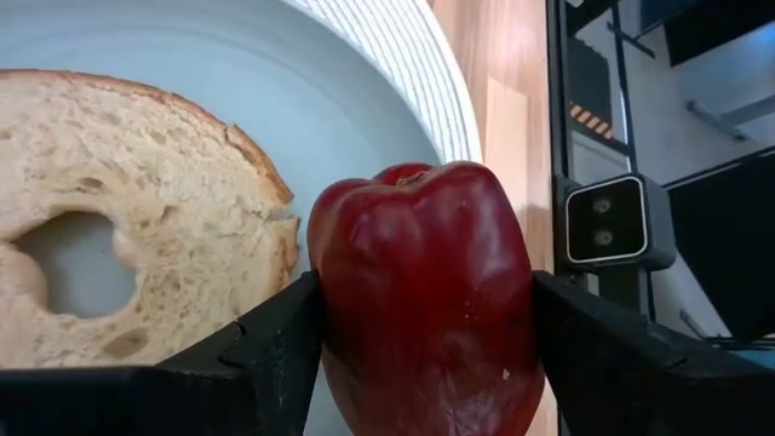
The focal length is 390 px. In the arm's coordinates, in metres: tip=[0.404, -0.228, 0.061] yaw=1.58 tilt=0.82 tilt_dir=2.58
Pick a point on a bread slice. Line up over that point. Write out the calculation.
Bread slice: at (116, 151)
Where the gripper would land: (427, 290)
Offset right in the picture ≈ -0.082 m
Offset up in the picture ≈ 0.038 m
Picture right, in the arm's axes = (cos(yaw), sin(yaw)) = (cos(1.58), sin(1.58)) = (-0.009, 1.000)
Picture up, in the arm's axes = (-sin(yaw), cos(yaw)) = (-1.000, -0.009)
Move = offset right × picture right + offset up × picture up = -0.082 × (-0.009, 1.000) + 0.038 × (-1.000, -0.009) = (-0.037, -0.082) m
Target = tip + move = (0.404, -0.228) + (-0.037, -0.082) = (0.367, -0.310) m
Length of the move = √((-0.037)² + (-0.082)²) = 0.090 m
Lined up already (within 0.02 m)? 0.090 ≥ 0.02, so no
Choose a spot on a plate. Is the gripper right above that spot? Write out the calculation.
Plate: at (240, 53)
Where the gripper would land: (427, 290)
Offset right in the picture ≈ -0.053 m
Offset up in the picture ≈ 0.092 m
Picture right, in the arm's axes = (cos(yaw), sin(yaw)) = (cos(1.58), sin(1.58)) = (-0.009, 1.000)
Picture up, in the arm's axes = (-sin(yaw), cos(yaw)) = (-1.000, -0.009)
Move = offset right × picture right + offset up × picture up = -0.053 × (-0.009, 1.000) + 0.092 × (-1.000, -0.009) = (-0.092, -0.054) m
Target = tip + move = (0.404, -0.228) + (-0.092, -0.054) = (0.312, -0.282) m
Length of the move = √((-0.092)² + (-0.054)²) = 0.107 m
Lined up (within 0.02 m)? 0.107 ≥ 0.02, so no
